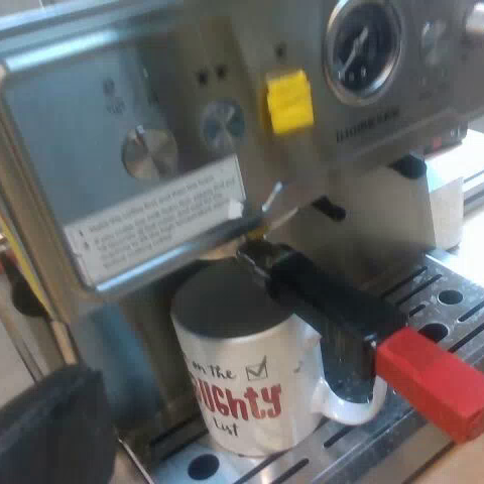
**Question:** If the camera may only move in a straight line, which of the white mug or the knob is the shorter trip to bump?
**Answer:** the knob

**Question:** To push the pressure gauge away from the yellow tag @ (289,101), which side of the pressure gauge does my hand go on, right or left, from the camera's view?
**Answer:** left

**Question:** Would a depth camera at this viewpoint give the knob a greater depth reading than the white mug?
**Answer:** no

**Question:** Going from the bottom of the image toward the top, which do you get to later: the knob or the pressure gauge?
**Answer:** the pressure gauge

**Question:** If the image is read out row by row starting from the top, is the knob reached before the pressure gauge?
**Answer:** no

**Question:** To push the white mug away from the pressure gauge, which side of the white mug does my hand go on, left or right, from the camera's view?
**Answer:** right

